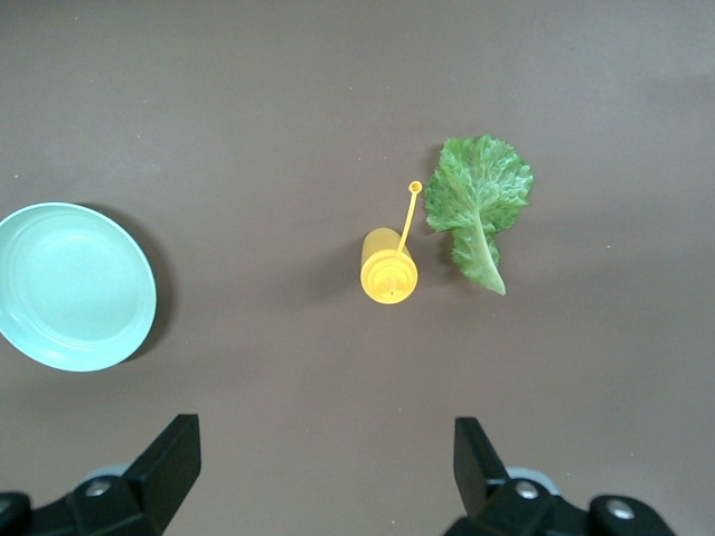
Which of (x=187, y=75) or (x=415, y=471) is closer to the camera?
(x=187, y=75)

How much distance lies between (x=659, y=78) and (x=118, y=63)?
57.3 centimetres

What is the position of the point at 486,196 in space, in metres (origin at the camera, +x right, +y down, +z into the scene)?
(0.139, -0.077, 0.465)

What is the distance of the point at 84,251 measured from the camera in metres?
0.50

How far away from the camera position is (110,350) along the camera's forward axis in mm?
514

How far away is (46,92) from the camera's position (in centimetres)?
46.5

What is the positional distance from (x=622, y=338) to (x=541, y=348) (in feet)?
0.32

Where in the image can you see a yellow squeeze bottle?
(387, 265)

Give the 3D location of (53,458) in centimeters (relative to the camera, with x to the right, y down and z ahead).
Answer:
(-40.0, 25.0, 56.5)

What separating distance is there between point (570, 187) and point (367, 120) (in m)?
0.24

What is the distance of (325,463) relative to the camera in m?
0.56

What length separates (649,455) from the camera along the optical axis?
1.809 ft

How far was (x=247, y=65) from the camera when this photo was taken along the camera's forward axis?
1.495 ft

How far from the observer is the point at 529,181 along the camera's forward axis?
0.47 meters

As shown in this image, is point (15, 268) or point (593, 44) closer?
point (593, 44)

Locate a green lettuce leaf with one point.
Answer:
(480, 206)

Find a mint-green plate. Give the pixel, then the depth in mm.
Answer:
(71,284), 507 mm

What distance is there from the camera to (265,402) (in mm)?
542

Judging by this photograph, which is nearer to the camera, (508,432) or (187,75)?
(187,75)

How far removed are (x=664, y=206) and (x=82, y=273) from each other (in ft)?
2.20
